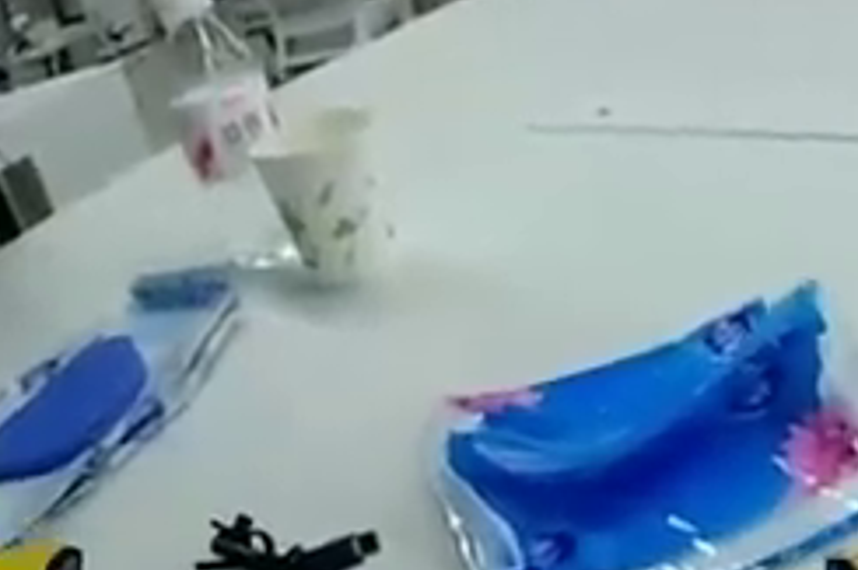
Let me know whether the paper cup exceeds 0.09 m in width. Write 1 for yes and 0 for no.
0
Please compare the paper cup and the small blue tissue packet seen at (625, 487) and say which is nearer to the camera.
small blue tissue packet
